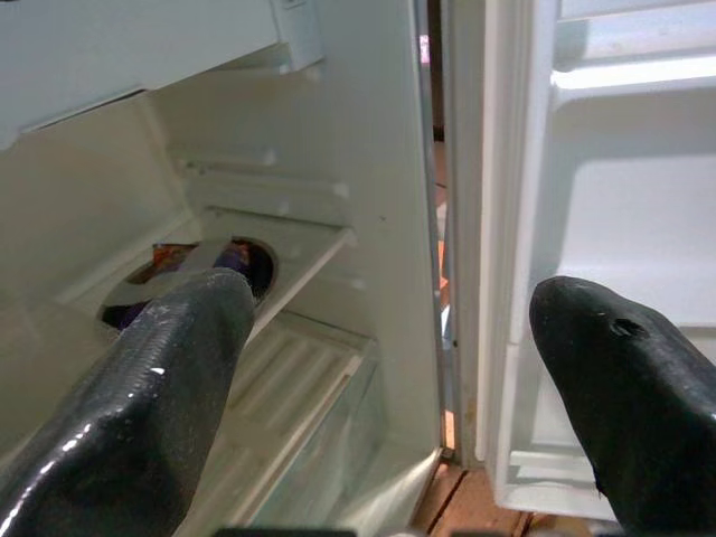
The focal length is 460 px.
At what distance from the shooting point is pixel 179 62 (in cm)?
27.0

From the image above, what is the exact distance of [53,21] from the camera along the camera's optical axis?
0.691 feet

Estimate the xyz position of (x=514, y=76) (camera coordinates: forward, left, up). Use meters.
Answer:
(0.279, -0.092, 0.119)

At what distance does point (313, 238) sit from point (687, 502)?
45.1cm

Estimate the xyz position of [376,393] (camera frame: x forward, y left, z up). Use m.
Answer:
(0.622, -0.015, -0.168)

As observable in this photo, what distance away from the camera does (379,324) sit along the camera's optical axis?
56.5cm

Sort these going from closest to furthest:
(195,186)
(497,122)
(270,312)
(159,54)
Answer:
(159,54), (497,122), (270,312), (195,186)

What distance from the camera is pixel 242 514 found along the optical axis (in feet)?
1.37

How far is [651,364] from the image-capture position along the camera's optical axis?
6.5cm

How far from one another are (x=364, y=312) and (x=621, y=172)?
31.7 cm

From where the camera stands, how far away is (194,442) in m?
0.07

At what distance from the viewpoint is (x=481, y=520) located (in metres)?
0.65

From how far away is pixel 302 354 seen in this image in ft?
1.83

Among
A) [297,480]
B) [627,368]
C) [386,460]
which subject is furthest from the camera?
[386,460]

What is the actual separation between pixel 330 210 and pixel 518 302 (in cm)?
22.1

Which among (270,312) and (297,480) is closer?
(270,312)

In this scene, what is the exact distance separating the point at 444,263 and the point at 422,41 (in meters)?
0.21

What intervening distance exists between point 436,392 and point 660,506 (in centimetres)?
55.1

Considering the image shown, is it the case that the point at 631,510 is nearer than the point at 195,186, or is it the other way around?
the point at 631,510

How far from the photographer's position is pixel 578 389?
0.278ft

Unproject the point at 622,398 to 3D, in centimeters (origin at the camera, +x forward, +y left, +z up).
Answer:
(7.0, -4.0, -2.0)

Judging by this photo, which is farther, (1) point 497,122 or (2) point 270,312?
(2) point 270,312

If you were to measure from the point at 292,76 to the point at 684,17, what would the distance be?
0.946 feet
